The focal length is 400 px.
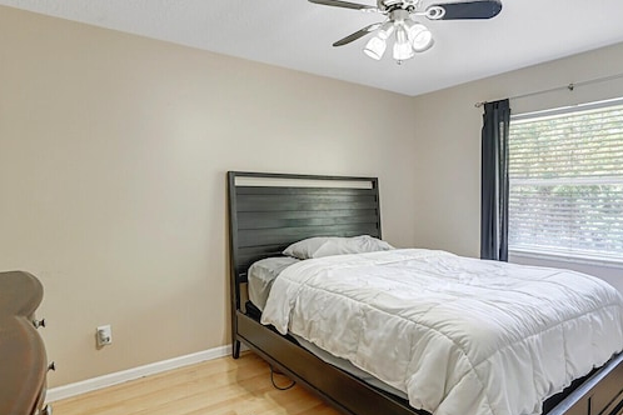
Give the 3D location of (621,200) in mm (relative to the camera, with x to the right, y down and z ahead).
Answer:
(2311, -52, 2823)

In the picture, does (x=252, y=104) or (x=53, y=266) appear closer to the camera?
(x=53, y=266)

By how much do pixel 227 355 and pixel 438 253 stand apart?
1.89 m

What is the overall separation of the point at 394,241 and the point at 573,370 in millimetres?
2696

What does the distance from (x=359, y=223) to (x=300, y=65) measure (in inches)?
61.7

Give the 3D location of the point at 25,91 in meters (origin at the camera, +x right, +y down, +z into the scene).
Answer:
(-1.70, -0.69, 2.50)

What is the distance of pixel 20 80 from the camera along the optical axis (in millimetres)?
2492

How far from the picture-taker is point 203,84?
3.13 meters

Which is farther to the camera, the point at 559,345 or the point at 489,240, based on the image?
the point at 489,240

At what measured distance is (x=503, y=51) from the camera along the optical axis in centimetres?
303

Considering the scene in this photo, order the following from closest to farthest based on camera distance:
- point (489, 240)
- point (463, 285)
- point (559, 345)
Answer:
1. point (559, 345)
2. point (463, 285)
3. point (489, 240)

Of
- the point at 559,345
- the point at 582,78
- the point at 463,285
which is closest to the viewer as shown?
the point at 559,345

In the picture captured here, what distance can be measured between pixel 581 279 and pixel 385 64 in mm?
2252

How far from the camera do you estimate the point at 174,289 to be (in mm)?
3042

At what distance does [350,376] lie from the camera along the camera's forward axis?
78.7 inches

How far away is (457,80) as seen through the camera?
3.82 meters

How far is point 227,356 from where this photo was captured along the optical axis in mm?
3239

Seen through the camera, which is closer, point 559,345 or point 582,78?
point 559,345

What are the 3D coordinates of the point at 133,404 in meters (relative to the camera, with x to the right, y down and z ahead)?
(-1.09, 1.22, 2.55)

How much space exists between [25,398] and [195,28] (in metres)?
2.54

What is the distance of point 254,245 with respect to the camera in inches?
130

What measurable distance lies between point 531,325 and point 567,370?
0.29 meters

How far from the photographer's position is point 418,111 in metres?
4.43
